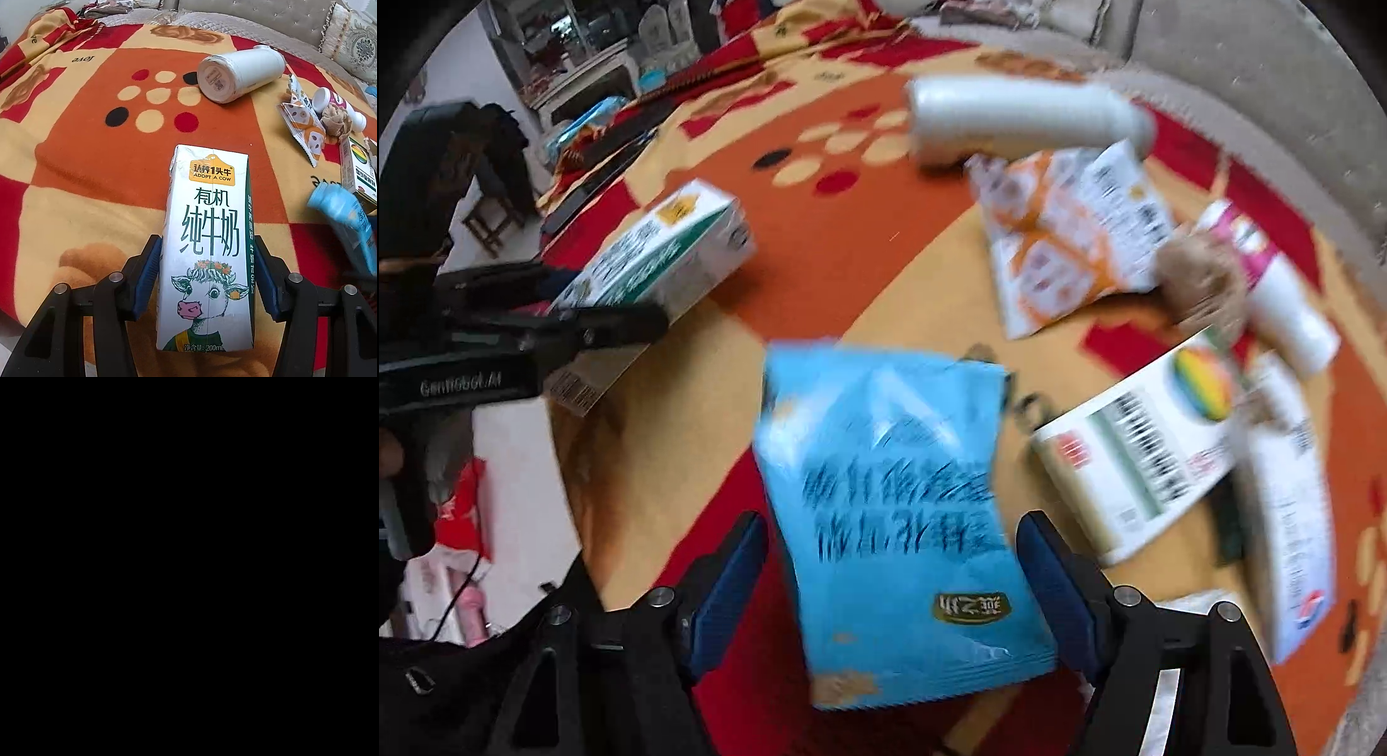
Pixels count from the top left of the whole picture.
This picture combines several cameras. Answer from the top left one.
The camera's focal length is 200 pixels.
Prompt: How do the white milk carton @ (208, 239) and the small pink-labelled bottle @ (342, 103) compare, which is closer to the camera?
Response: the white milk carton

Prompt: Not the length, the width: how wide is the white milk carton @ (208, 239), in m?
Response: 0.046 metres

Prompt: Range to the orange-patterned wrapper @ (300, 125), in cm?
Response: 20.0 centimetres

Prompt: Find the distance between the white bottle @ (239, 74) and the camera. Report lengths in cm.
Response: 19.1 centimetres

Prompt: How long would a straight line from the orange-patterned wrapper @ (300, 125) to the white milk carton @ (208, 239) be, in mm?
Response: 183 millimetres

